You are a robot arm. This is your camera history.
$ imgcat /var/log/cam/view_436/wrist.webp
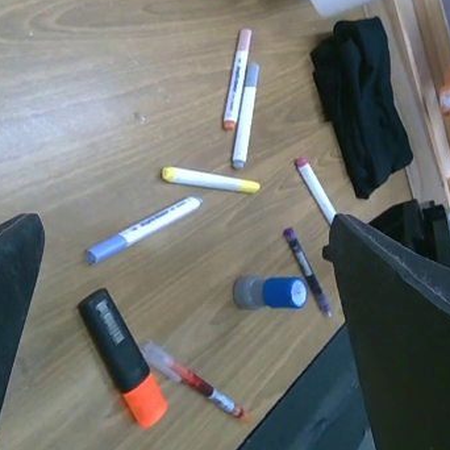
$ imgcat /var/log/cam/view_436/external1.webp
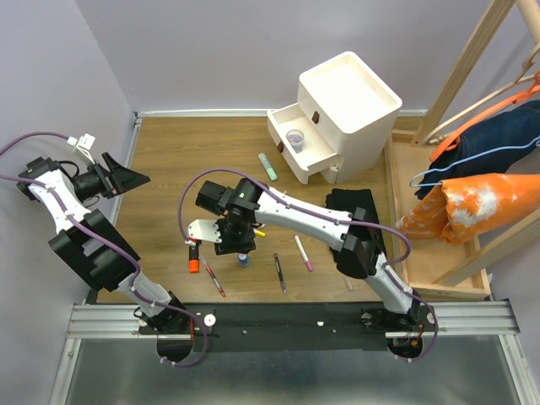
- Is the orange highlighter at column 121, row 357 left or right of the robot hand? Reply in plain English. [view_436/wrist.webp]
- Confirmed: left.
